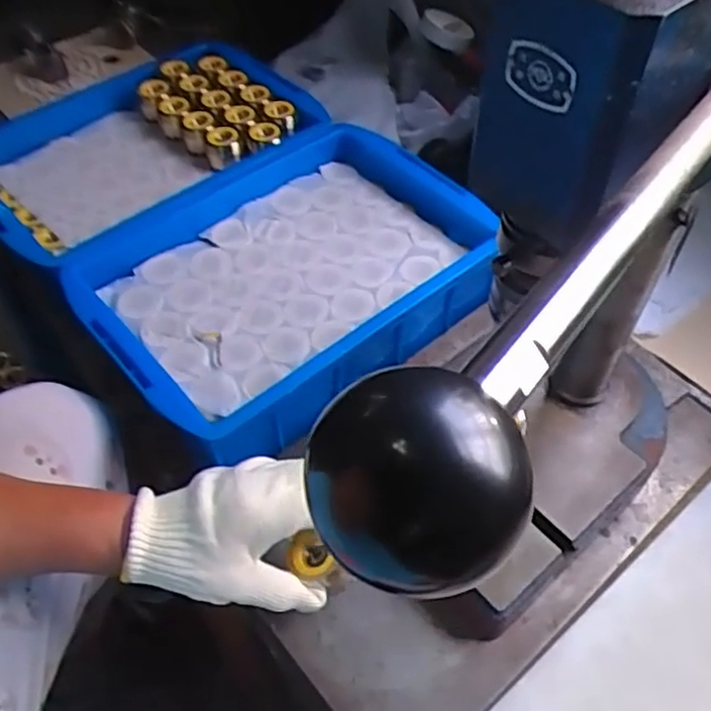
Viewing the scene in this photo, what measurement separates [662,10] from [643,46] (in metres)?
0.011

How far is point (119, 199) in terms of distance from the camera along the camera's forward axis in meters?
0.712

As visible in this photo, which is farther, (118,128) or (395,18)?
(395,18)

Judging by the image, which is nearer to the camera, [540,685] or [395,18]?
[540,685]

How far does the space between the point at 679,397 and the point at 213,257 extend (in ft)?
1.456

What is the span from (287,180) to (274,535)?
1.361ft

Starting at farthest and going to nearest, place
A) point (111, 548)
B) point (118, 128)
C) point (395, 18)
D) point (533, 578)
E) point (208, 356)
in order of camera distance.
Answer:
1. point (395, 18)
2. point (118, 128)
3. point (208, 356)
4. point (533, 578)
5. point (111, 548)

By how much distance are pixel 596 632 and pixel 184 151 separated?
60.3 centimetres

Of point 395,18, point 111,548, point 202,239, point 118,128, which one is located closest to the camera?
point 111,548

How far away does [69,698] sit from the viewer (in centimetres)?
76.4

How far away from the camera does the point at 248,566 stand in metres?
0.440

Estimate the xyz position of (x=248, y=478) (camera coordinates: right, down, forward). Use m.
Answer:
(-0.069, 0.079, 0.451)

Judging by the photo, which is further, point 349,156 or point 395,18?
point 395,18

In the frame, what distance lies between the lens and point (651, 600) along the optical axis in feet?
1.751

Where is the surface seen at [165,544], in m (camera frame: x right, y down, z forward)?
(-0.118, 0.117, 0.432)

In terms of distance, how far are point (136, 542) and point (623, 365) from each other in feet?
1.341

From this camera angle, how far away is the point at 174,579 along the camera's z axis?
1.428 ft

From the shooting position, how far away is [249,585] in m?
0.443

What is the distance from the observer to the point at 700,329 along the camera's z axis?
680 millimetres

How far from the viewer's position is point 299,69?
3.036ft

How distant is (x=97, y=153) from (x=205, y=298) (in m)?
0.262

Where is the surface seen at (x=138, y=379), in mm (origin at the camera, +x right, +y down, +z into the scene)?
(-164, 18, 529)

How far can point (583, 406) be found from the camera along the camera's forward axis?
565mm
